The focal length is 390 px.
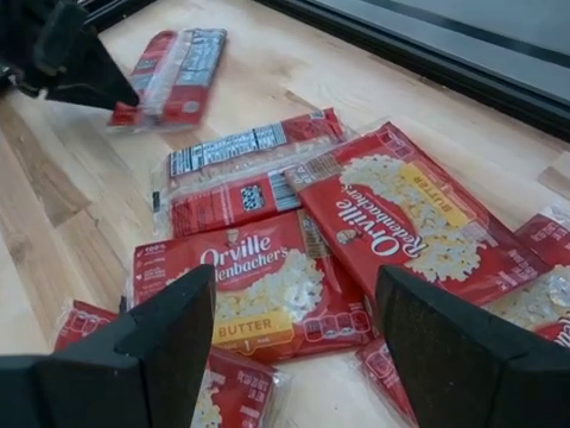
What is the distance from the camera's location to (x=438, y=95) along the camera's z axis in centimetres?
37.2

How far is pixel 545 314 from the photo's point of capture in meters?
0.236

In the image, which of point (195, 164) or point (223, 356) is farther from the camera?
point (195, 164)

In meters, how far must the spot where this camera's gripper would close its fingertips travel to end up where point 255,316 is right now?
0.152

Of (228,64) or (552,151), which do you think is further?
(228,64)

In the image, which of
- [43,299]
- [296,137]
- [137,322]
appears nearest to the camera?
[137,322]

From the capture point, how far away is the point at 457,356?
0.071 m

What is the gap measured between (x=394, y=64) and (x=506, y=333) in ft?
1.274

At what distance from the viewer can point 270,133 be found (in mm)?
360

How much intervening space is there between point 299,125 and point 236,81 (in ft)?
0.375

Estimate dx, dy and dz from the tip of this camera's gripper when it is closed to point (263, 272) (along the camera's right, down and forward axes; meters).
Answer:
(-0.020, 0.022, 0.162)

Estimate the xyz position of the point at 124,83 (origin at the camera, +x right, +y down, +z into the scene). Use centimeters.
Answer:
(-16.1, -12.9, 37.4)

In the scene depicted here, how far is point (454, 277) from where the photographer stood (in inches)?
9.82

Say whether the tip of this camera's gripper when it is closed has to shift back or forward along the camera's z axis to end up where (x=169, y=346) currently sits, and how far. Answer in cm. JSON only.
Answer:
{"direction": "back", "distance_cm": 4.4}

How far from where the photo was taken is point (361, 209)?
11.42 inches

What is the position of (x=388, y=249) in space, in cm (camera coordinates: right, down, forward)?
(7.0, 2.4, 26.6)

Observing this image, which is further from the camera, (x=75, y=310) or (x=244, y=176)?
(x=244, y=176)

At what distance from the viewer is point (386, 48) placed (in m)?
0.410

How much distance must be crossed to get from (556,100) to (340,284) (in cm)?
24.5

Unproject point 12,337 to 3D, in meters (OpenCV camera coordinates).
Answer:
(-0.210, 0.095, 0.281)

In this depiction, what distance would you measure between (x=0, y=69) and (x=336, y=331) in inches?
21.31

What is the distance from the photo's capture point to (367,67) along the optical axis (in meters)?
0.411

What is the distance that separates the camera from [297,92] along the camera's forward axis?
403 mm

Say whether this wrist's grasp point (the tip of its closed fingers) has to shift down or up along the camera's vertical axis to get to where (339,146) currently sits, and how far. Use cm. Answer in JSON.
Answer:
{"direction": "up", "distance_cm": 7.6}

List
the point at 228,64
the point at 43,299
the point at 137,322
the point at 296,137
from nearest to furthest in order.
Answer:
the point at 137,322
the point at 43,299
the point at 296,137
the point at 228,64

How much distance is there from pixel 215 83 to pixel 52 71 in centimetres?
17.2

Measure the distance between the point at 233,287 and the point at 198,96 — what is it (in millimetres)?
226
